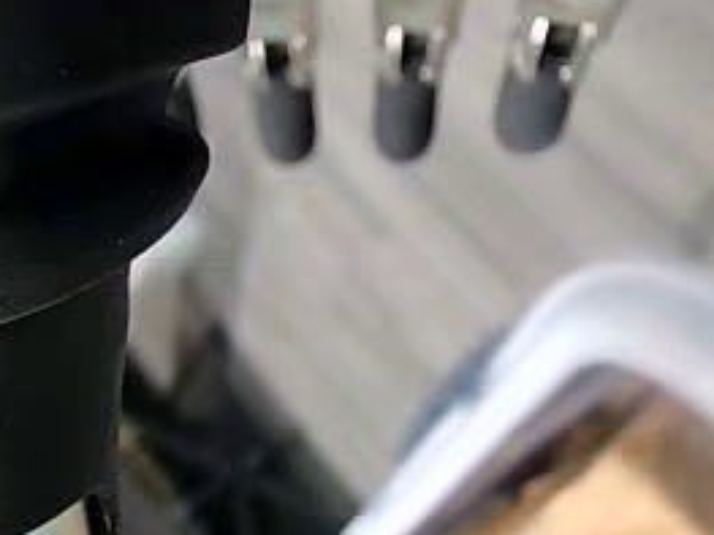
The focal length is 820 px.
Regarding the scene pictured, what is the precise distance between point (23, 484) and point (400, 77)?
0.113 meters

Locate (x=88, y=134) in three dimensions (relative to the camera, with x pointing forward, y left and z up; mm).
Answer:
(60, 20, 10)

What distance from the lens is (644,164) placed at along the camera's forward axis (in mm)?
825

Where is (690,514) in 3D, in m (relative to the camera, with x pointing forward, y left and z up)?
(0.303, -0.118, -0.088)

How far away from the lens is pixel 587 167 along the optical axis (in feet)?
2.871

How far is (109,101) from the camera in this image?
0.062 meters

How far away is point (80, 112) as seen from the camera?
0.194ft

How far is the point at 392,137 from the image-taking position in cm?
18.6

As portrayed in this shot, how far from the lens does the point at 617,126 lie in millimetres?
823

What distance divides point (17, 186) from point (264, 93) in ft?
0.455

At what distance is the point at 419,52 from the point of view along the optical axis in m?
0.152

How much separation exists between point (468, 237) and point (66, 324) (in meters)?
1.010

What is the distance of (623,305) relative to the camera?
0.320 meters

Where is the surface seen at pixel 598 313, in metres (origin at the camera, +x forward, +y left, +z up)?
(0.313, -0.089, -0.017)

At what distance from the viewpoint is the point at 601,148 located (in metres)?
0.849
